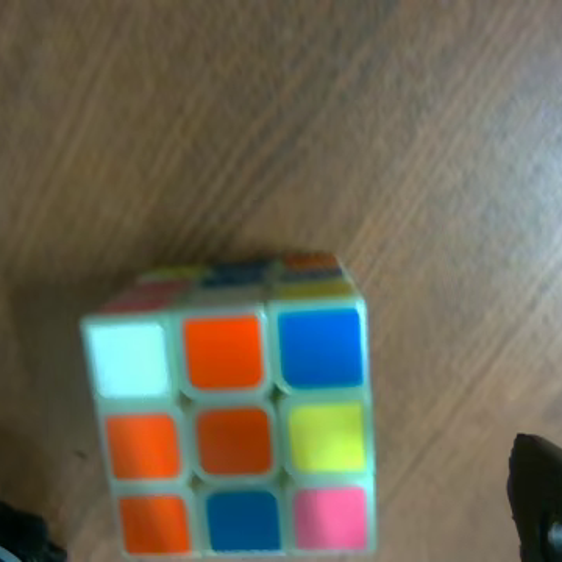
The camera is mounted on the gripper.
(1) Going by the picture from the wrist, should the gripper shift up or shift down to point at the colour cube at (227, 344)? Answer in a sentence.
Solution: Shift up, then it points at the colour cube.
